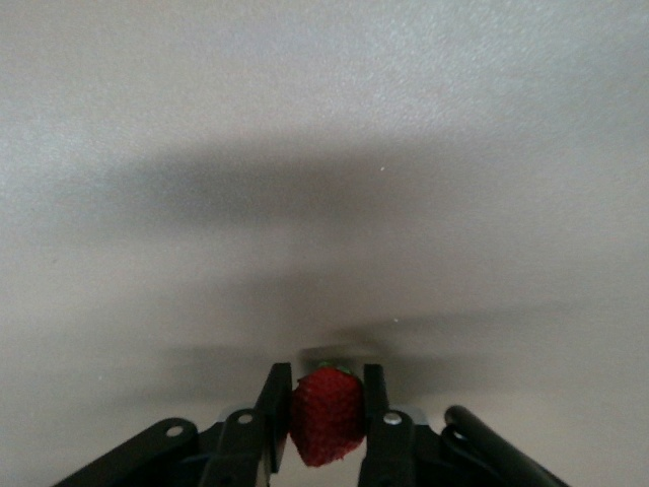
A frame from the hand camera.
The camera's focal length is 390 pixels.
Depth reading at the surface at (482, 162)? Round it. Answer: 5 in
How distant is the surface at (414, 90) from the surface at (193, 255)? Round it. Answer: 4 in
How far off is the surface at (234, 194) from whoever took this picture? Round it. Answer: 5 in
